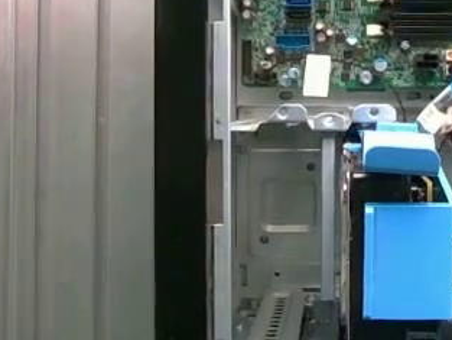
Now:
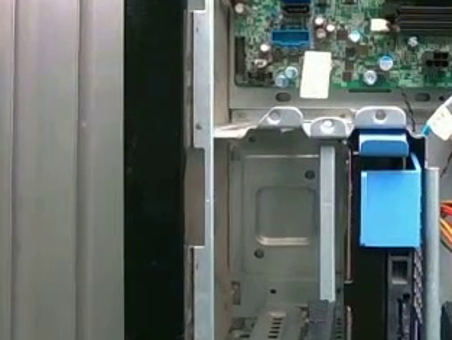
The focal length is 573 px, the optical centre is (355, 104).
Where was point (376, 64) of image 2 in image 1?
[371, 65]
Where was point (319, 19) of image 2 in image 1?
[320, 24]
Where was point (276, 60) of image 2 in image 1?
[280, 61]
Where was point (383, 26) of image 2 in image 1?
[377, 31]
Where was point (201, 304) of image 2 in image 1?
[220, 273]
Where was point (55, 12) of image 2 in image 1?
[75, 16]
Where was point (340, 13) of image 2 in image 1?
[338, 19]
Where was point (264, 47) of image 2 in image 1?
[269, 49]
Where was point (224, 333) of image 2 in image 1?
[233, 310]
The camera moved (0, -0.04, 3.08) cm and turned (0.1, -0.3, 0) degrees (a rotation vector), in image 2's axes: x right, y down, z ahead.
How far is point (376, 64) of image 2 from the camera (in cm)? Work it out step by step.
Same point in image 1: (371, 65)
Lens distortion: small
Corrected for the turn = (371, 65) rotated by (-0.1, 0.3, 0) degrees = (374, 66)
Disparity in x = 374 − 376 = -2 px, too small to triangulate
Depth by eye ≈ 33.6 cm
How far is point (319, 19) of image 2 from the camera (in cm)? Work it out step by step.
Same point in image 1: (320, 24)
Lens distortion: small
Corrected for the turn = (320, 24) rotated by (-0.1, 0.3, 0) degrees = (323, 25)
Disparity in y = 25 − 19 = 6 px, too small to triangulate
Depth by eye ≈ 32.5 cm
